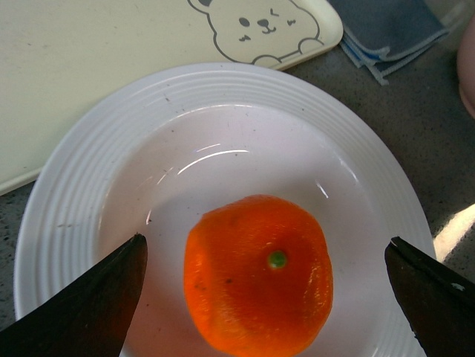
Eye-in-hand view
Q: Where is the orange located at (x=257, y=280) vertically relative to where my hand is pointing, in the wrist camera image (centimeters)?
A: 2 centimeters down.
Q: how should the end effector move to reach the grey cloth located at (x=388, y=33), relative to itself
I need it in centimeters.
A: 14 centimeters right; 5 centimeters up; 24 centimeters forward.
